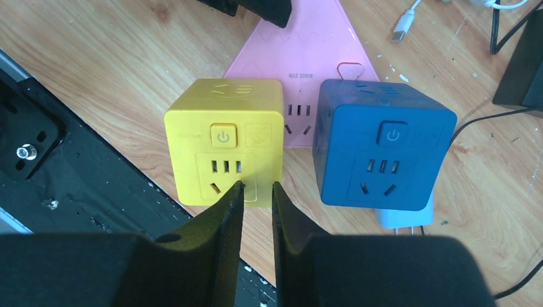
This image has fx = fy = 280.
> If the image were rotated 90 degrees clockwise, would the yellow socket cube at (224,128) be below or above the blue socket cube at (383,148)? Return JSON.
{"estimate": "above"}
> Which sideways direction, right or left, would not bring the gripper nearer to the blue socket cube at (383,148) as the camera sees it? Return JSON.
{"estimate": "left"}
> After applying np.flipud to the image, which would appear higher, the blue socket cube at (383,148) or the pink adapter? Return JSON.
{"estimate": "the blue socket cube"}
